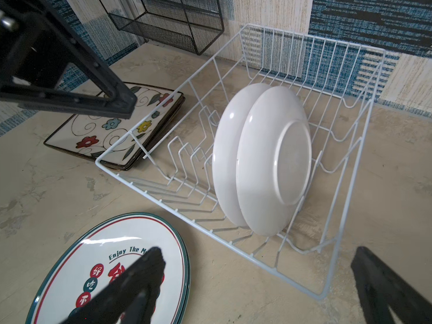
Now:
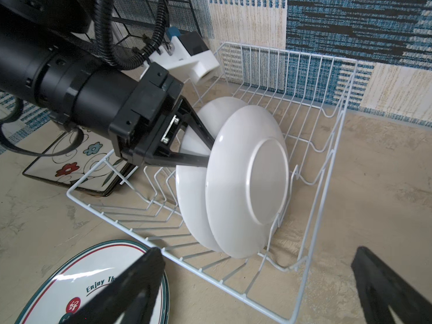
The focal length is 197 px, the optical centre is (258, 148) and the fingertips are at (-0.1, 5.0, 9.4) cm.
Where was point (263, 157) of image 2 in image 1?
[289, 140]
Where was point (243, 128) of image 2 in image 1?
[272, 108]
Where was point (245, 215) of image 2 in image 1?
[271, 193]
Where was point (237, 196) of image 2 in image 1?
[268, 173]
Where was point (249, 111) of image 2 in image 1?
[278, 92]
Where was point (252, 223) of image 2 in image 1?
[277, 202]
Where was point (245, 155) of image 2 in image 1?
[274, 135]
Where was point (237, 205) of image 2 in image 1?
[267, 183]
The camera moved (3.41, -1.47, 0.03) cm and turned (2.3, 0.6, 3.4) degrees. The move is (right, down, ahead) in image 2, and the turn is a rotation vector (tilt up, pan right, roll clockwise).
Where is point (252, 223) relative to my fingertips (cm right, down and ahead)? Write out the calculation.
In image 1: (277, 202)
Lens distortion: small
Without the rotation = (277, 202) rotated by (-2.3, -0.6, -3.4) degrees = (279, 209)
Parallax in x = 279 - 252 = 27 px
Pixels from centre = 279 - 258 = 21 px
Depth = (focal length × move right - pixels from centre × move ahead) / parallax = (197 × 3.41 - 21 × 0.03) / 27 = (671.77 - 0.63) / 27 = 671.14 / 27 = 24.9 cm
Right of the camera ≈ -0.7 cm
Down from the camera ≈ 8.8 cm
From the fingertips = (right, down, depth) - fingertips = (-0.7, 8.8, 24.9) - (-0.1, 5.0, 9.4) = (-0.6, 3.8, 15.5) cm
Between the fingers? no
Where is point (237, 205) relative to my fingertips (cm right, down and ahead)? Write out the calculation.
In image 1: (267, 183)
Lens distortion: small
Without the rotation = (267, 183) rotated by (-2.3, -0.6, -3.4) degrees = (267, 191)
Parallax in x = 267 - 237 = 30 px
Pixels from centre = 267 - 258 = 9 px
Depth = (focal length × move right - pixels from centre × move ahead) / parallax = (197 × 3.41 - 9 × 0.03) / 30 = (671.77 - 0.27) / 30 = 671.5 / 30 = 22.4 cm
Right of the camera ≈ -2.5 cm
Down from the camera ≈ 6.1 cm
From the fingertips = (right, down, depth) - fingertips = (-2.5, 6.1, 22.4) - (-0.1, 5.0, 9.4) = (-2.4, 1.1, 13.0) cm
Between the fingers? no
